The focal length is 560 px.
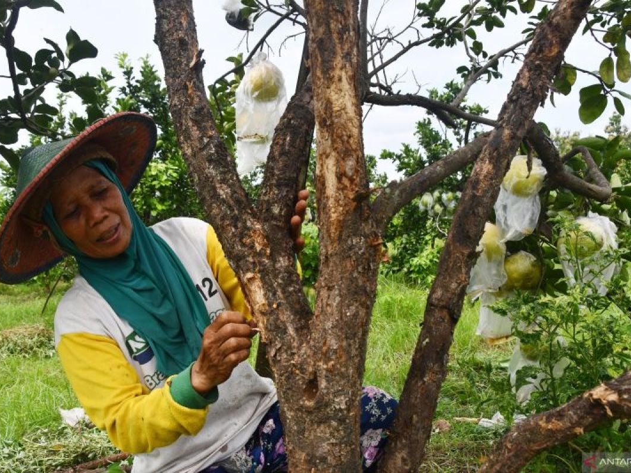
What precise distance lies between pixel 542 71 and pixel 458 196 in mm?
3256

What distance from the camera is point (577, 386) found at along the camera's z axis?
1.75m

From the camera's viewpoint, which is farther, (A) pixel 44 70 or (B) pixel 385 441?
(A) pixel 44 70

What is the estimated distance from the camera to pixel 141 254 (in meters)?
1.64

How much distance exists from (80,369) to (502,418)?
1591 millimetres

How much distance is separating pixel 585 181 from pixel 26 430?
113 inches

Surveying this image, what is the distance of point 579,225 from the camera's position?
159cm

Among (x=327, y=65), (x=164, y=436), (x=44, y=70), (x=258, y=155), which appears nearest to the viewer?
(x=327, y=65)

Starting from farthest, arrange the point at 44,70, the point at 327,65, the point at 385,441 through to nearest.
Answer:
the point at 44,70
the point at 385,441
the point at 327,65

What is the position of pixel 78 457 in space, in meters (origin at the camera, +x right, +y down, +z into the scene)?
(-1.08, 1.01, 2.55)

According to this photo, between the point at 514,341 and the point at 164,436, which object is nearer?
the point at 164,436

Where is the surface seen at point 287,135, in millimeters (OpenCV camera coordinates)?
(-68, -248, 1373)

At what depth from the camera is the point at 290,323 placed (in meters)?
1.16

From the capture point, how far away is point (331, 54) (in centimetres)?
112

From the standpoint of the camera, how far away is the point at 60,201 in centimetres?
150

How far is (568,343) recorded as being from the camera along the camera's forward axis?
1.88 metres

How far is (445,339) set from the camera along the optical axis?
124 cm

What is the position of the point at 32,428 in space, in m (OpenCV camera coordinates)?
(-1.49, 1.01, 2.93)

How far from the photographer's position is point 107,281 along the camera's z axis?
1.61 meters

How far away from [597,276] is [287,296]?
99cm

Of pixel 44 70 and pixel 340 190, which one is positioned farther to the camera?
pixel 44 70

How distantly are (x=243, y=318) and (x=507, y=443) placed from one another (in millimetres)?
582

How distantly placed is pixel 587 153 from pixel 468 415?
4.12 feet
